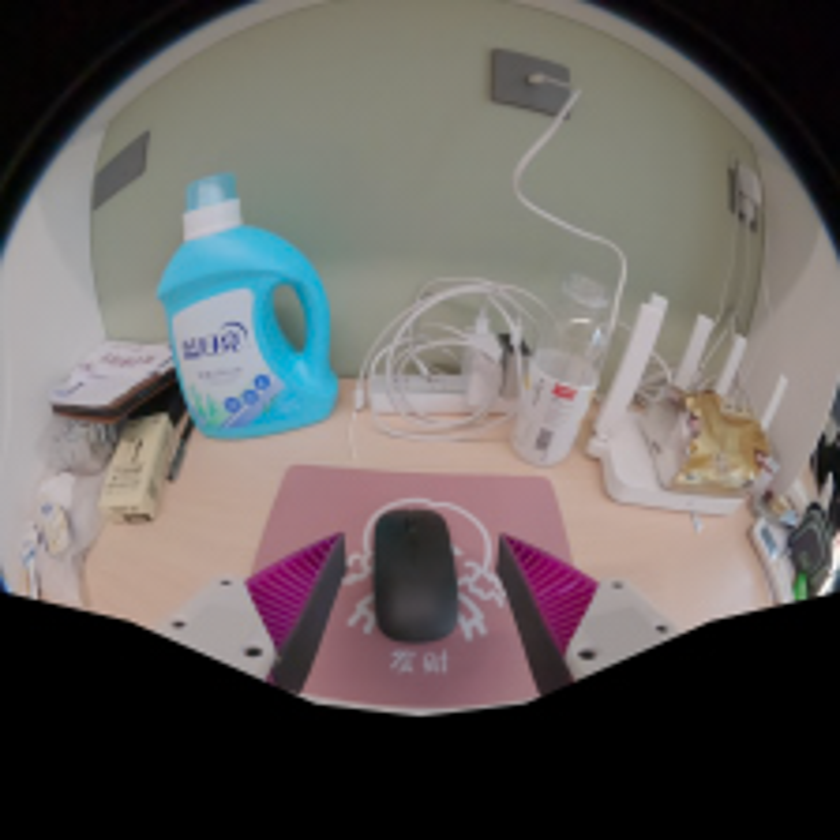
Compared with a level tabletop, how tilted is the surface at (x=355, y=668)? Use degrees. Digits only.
0

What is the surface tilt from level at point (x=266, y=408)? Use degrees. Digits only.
89

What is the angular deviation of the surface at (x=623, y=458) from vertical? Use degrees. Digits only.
86

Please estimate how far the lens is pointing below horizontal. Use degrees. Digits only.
40

